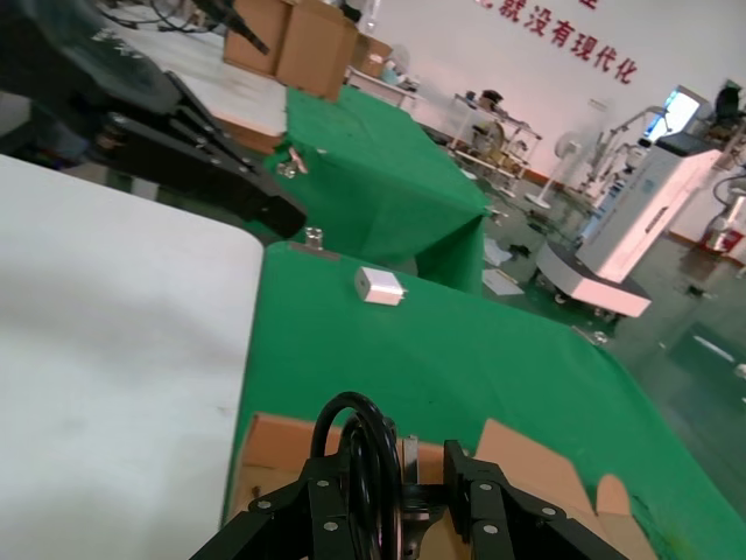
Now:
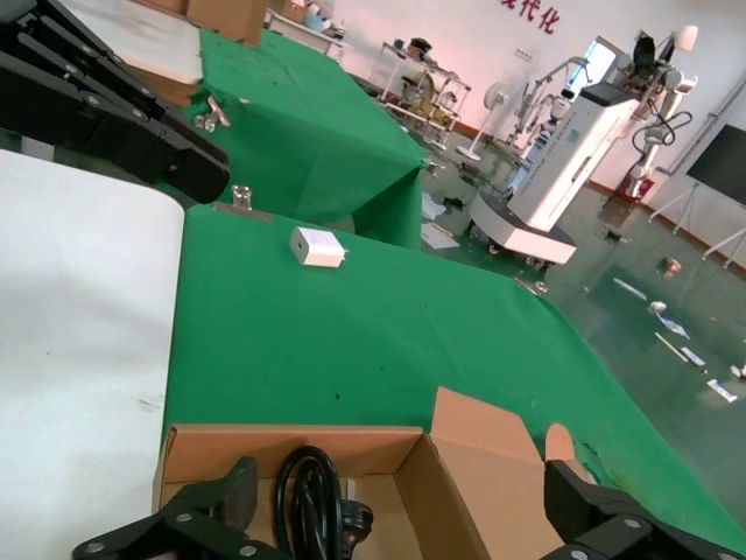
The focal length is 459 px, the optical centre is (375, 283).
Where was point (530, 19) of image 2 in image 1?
[606, 70]
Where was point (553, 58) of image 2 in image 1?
[629, 108]
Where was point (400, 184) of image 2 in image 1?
[463, 231]
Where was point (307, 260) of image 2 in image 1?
[368, 297]
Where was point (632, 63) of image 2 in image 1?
[714, 113]
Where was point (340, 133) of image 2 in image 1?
[407, 181]
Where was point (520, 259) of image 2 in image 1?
[588, 310]
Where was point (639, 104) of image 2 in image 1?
[721, 154]
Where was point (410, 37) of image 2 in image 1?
[482, 89]
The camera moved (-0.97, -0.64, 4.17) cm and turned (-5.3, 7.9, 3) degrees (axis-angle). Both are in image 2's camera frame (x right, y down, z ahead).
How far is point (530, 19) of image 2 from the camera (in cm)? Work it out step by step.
In image 1: (606, 70)
Lens distortion: small
Without the rotation = (606, 70) rotated by (5.3, -7.9, -3) degrees = (528, 20)
Parallax in x = 528 − 530 = -2 px, too small to triangulate
Estimated depth ≈ 567.6 cm
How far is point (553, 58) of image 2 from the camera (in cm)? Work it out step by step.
In image 1: (629, 108)
Lens distortion: small
Without the rotation = (629, 108) rotated by (5.3, -7.9, -3) degrees = (550, 59)
Parallax in x = 550 − 553 = -3 px, too small to triangulate
Estimated depth ≈ 603.4 cm
